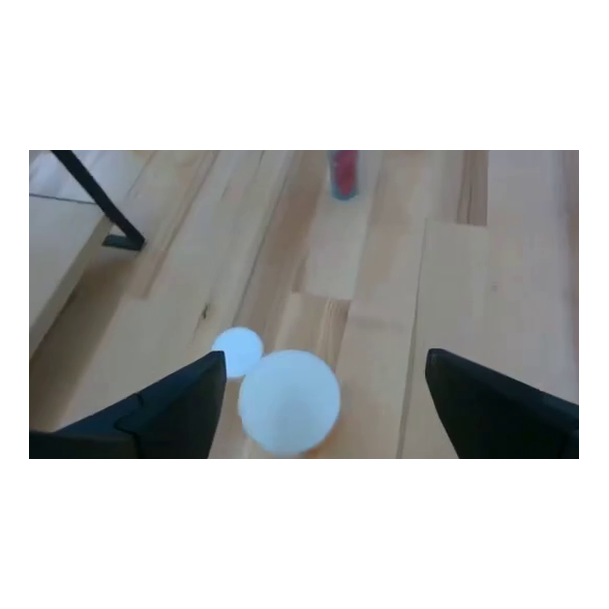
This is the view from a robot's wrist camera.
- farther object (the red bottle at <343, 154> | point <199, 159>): Point <199, 159>
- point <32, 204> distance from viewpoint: 0.261 m
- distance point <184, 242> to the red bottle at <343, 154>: 0.145 m
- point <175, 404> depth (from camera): 0.071 m
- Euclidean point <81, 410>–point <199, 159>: 0.242 m
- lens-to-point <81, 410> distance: 0.221 m
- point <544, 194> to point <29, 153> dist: 0.508 m
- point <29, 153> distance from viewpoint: 0.362 m
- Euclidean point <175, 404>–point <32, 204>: 0.288 m
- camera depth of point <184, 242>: 0.278 m
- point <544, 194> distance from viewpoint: 0.260 m
